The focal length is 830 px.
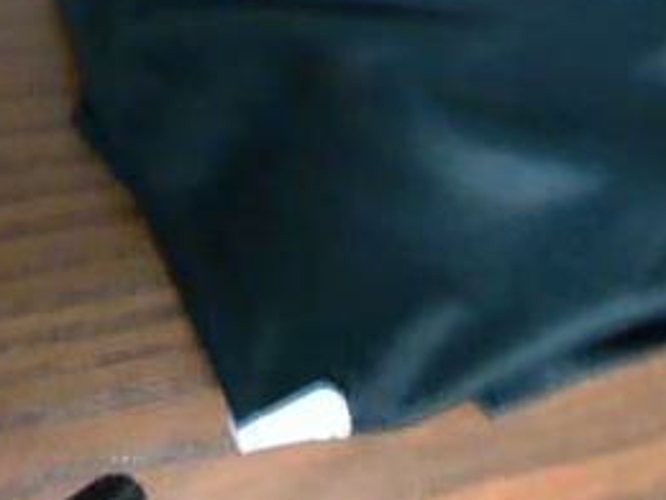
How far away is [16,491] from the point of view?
154 mm

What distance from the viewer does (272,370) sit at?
16.3 cm

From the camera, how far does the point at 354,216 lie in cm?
17.5

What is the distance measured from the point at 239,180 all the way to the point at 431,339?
0.166 ft

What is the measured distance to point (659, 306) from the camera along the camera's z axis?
185 millimetres

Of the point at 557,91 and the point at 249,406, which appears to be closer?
the point at 249,406

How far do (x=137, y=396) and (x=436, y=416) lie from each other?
0.063m

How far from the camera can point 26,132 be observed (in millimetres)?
163

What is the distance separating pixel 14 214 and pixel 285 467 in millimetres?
71

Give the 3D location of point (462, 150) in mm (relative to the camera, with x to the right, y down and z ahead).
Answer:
(29, -22, 184)

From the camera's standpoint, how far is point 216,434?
0.166 metres

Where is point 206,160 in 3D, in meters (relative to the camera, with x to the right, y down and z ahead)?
(-0.025, -0.018, 0.170)

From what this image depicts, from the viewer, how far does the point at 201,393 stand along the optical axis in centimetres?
16.7

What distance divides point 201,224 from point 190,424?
39 mm

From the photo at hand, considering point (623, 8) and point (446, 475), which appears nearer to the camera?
point (446, 475)

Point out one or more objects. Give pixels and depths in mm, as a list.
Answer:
- black shirt (449, 144): 183 mm

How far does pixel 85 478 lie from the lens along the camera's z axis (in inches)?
6.22

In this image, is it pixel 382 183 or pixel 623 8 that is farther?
pixel 623 8
